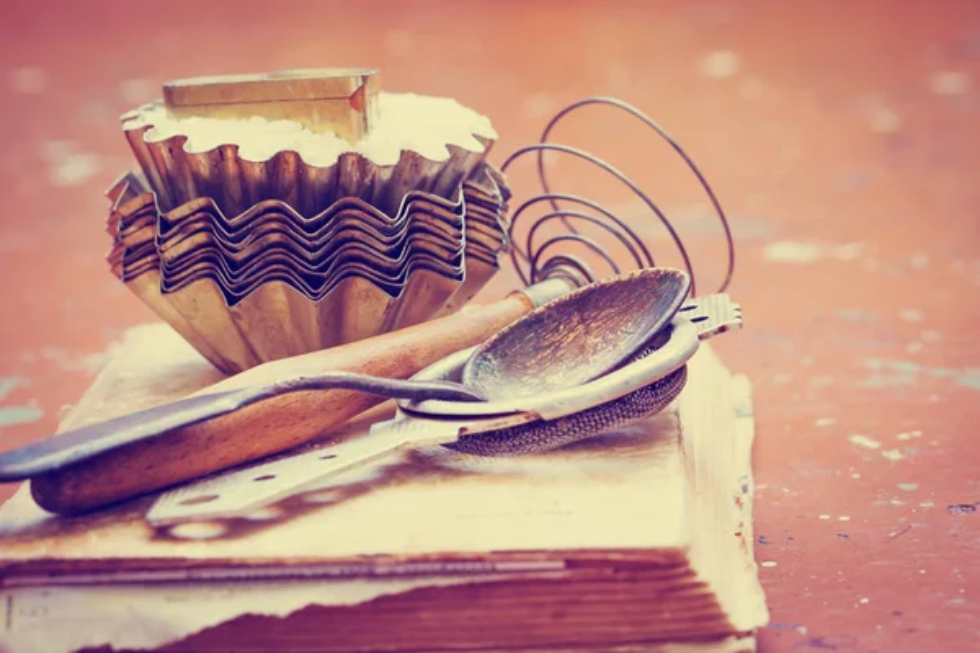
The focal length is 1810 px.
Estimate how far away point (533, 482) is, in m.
0.404
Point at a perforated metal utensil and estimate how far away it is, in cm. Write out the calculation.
Position in the image: (471, 431)
Opposite edges: (147, 519), (740, 324)
Size in the image = √((740 - 147)² + (519 - 324)²) = 624 px
Physical size ≈ 14.1 cm
Distance = focal length · physical size / size in the image = 1810 · 14.1 / 624 = 40.9 cm
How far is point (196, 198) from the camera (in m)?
0.459
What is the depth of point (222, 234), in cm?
45.2
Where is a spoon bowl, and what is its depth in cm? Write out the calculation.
Position in the image: (575, 335)
Opposite edges: (467, 387), (690, 281)
Size in the image = √((690 - 467)² + (387 - 281)²) = 247 px
Physical size ≈ 6.1 cm
Distance = focal length · physical size / size in the image = 1810 · 6.1 / 247 = 44.7 cm
